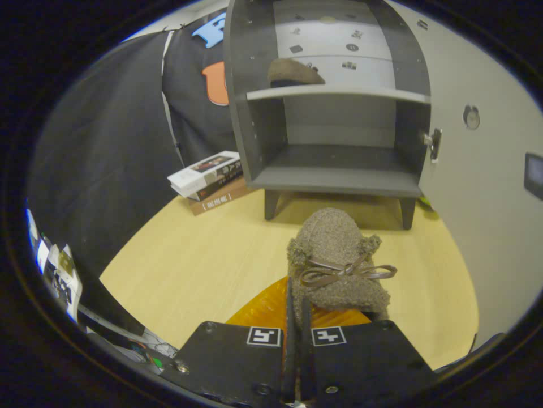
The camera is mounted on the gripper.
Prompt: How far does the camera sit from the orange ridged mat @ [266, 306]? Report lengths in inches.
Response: 3.8 in

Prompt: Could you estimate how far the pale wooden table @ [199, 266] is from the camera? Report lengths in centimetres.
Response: 34.7 cm

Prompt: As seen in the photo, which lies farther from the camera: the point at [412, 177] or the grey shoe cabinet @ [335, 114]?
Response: The grey shoe cabinet @ [335, 114]

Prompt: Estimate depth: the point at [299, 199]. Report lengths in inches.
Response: 19.9 in

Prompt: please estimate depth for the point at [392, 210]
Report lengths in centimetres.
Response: 40.4 cm

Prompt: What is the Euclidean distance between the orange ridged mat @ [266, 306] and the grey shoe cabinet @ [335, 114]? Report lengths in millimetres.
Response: 551 mm

